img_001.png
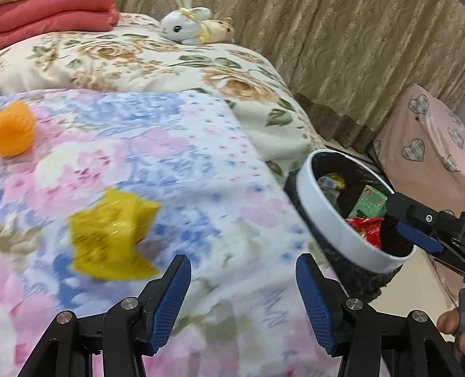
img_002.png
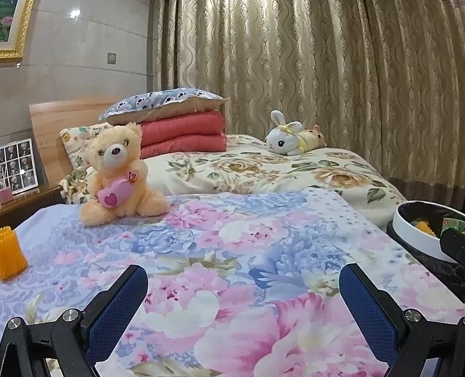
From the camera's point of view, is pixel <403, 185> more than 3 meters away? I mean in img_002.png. no
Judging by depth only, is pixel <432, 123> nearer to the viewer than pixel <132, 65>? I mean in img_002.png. yes
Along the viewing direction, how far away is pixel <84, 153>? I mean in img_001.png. approximately 0.235 meters
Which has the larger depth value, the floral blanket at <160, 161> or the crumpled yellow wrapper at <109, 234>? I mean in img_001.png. the floral blanket
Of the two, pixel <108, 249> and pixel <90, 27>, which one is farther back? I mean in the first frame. pixel <90, 27>
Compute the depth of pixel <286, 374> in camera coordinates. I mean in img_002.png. approximately 0.141 meters
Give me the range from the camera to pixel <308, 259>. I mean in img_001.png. approximately 0.107 meters
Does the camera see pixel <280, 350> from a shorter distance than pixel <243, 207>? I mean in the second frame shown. yes
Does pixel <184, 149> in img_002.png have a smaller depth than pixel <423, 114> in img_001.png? yes
